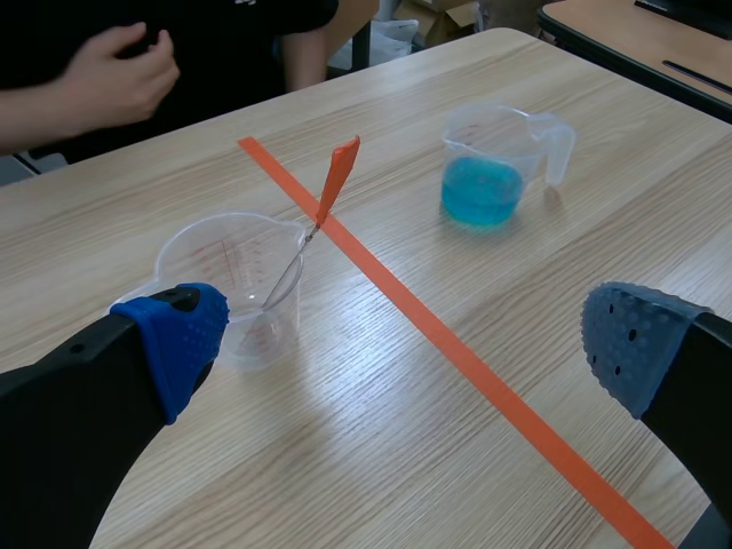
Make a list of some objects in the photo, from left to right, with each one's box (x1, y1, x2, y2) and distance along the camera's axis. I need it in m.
1. clear plastic measuring cup: [119, 213, 305, 369], 0.330 m
2. orange tape strip: [239, 137, 673, 549], 0.280 m
3. white plastic bag: [329, 19, 419, 70], 2.079 m
4. cardboard box: [395, 0, 478, 48], 2.074 m
5. measuring cup with blue liquid: [443, 104, 576, 225], 0.457 m

